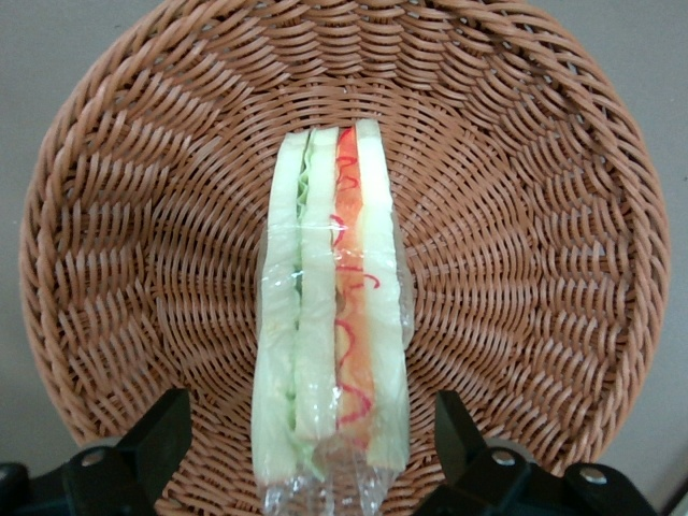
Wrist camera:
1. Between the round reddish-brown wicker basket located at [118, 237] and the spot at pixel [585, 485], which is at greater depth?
the round reddish-brown wicker basket located at [118, 237]
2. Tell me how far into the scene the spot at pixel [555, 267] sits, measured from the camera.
approximately 0.223 metres
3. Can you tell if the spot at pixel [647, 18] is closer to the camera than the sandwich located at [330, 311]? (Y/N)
N
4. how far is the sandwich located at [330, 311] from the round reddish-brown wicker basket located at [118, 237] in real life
approximately 0.134 metres
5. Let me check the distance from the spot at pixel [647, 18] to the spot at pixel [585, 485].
approximately 0.245 metres
